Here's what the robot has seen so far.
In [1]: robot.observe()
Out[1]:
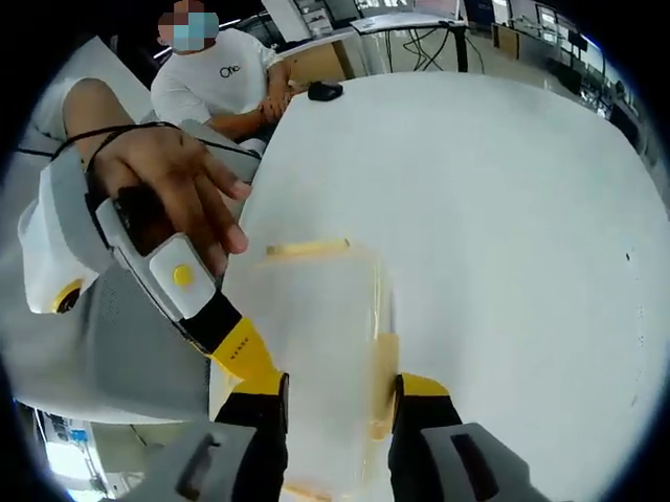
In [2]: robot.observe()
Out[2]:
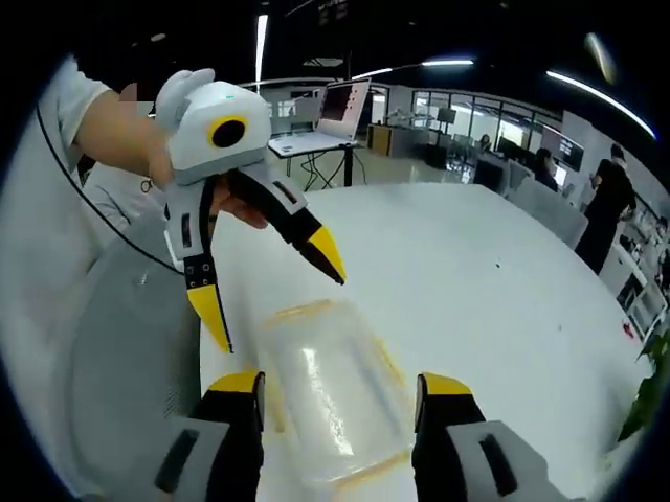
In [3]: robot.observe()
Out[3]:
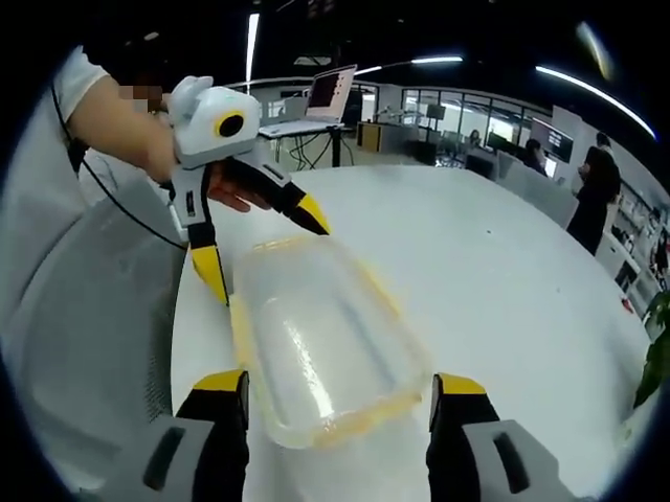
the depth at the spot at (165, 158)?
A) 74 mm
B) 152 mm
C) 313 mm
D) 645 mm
B
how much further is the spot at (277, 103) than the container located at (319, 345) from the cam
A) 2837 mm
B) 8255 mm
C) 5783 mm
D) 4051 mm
D
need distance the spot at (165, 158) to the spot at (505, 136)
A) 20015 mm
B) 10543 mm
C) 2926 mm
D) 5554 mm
D
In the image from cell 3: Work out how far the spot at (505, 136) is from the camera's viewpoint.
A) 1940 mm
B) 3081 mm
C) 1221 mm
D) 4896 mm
B
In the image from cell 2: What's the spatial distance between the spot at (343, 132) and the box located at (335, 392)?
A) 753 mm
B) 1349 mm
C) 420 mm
A
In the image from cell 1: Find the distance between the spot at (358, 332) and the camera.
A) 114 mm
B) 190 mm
B
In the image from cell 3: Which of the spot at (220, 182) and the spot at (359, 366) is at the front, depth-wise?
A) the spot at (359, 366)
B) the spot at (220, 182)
A
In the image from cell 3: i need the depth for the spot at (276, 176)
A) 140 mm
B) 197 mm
B
